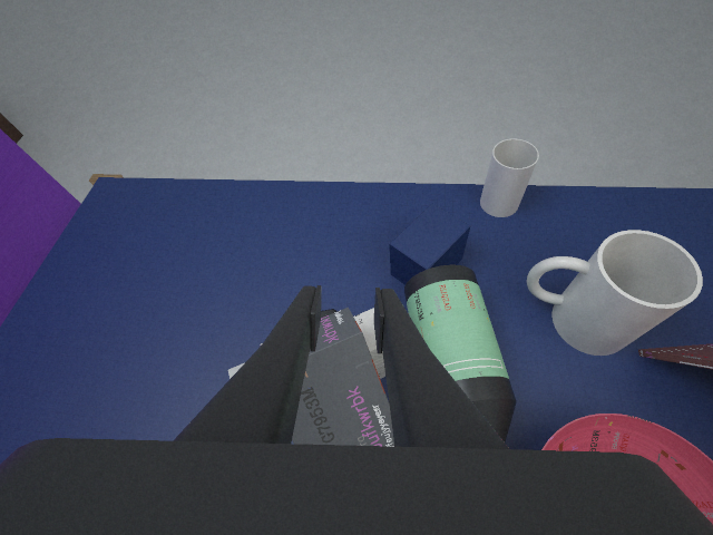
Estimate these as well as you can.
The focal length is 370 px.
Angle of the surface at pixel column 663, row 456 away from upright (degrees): 36 degrees
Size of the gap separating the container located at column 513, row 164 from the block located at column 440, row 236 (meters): 0.07m
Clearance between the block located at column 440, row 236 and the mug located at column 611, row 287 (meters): 0.07m
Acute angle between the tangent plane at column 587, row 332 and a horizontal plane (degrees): 90 degrees
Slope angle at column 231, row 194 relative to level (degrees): 0 degrees
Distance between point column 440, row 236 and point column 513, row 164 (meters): 0.14m
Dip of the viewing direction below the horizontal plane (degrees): 58 degrees
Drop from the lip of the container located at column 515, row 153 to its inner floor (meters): 0.07m
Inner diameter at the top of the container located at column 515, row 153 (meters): 0.04m
